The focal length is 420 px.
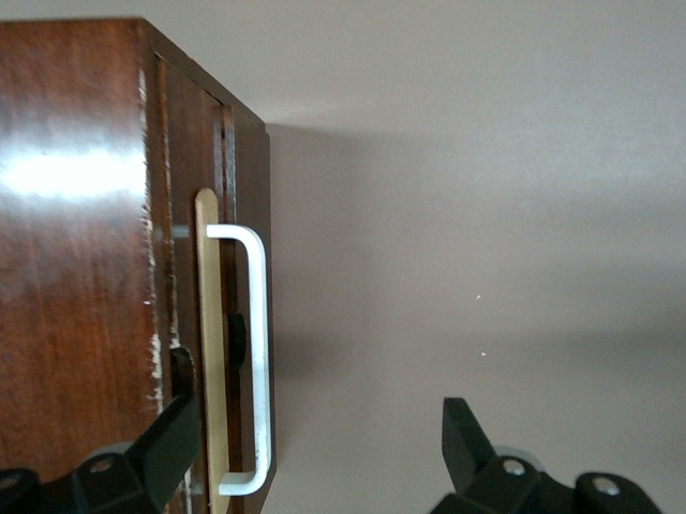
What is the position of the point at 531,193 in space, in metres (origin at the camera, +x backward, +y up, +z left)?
(-0.375, 0.062, -0.168)

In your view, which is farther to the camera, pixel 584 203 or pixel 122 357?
pixel 584 203

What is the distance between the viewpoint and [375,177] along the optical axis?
38.3cm

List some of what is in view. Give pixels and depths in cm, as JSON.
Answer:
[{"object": "handle", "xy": [257, 353], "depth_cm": 24.6}]

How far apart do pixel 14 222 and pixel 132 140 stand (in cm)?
6.8

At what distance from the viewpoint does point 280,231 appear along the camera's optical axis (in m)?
0.395

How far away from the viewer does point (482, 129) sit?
372 millimetres

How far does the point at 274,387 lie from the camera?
0.412 meters

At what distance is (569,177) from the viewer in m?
0.371

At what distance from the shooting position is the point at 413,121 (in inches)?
14.78

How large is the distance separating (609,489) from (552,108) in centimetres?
35.3

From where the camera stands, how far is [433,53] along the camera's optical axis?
0.367 m

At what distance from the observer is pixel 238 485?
0.254m

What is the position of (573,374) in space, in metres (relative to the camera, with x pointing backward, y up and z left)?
(-0.391, -0.107, -0.216)

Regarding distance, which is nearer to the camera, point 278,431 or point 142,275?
point 142,275

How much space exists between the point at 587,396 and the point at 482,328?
0.121 metres

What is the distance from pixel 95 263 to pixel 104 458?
10.2 cm
